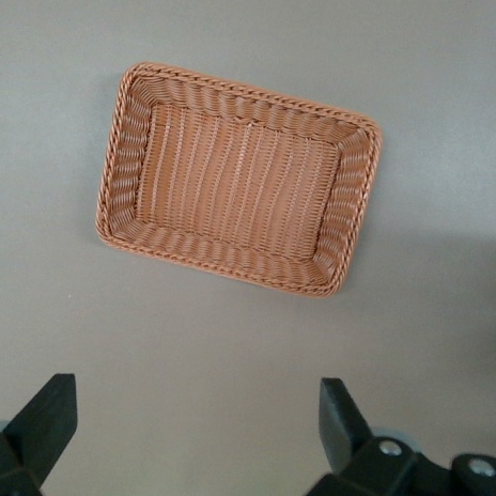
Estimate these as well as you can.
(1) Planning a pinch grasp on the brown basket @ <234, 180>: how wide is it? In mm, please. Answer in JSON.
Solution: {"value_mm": 244}
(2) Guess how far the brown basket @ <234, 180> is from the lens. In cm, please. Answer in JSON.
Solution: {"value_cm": 59.8}
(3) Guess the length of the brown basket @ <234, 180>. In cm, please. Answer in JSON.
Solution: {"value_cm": 34.4}
